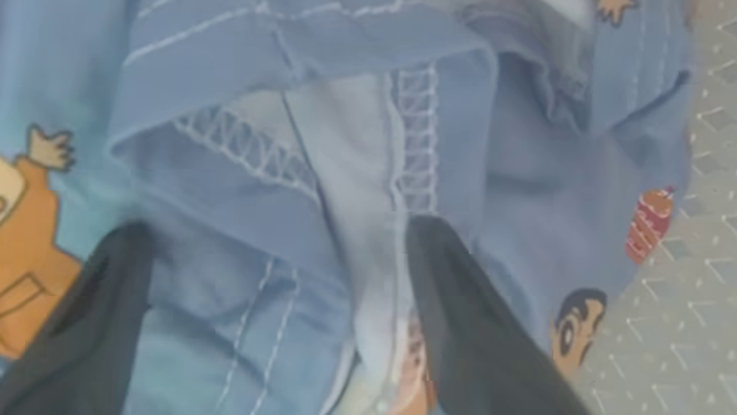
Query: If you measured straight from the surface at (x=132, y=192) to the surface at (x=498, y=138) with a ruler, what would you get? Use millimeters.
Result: Measured point to point, the surface at (x=132, y=192) and the surface at (x=498, y=138) are 59 millimeters apart.
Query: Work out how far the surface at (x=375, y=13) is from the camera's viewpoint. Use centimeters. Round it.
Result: Seen from the camera, the surface at (x=375, y=13) lies at a depth of 9 centimeters.
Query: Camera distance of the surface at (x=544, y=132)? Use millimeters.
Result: The surface at (x=544, y=132) sits 116 millimeters from the camera.
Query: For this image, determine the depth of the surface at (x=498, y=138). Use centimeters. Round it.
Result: Looking through the camera, the surface at (x=498, y=138) is about 11 centimeters away.
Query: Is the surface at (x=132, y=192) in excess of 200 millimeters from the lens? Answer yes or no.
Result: no
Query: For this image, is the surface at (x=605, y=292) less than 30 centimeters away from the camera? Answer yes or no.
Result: yes
